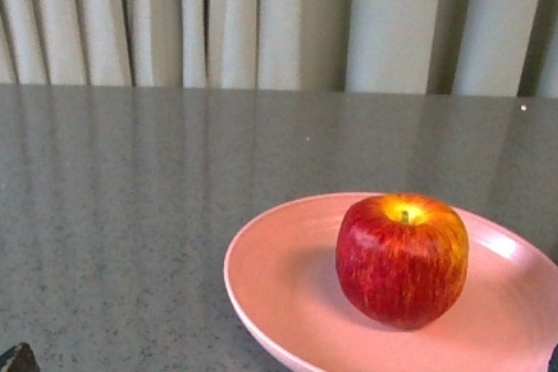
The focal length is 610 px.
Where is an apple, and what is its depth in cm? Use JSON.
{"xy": [403, 241], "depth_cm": 30.2}
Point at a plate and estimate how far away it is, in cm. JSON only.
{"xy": [481, 359], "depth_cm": 31.5}
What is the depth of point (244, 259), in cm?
36.1
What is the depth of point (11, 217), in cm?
44.8
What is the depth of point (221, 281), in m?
0.38
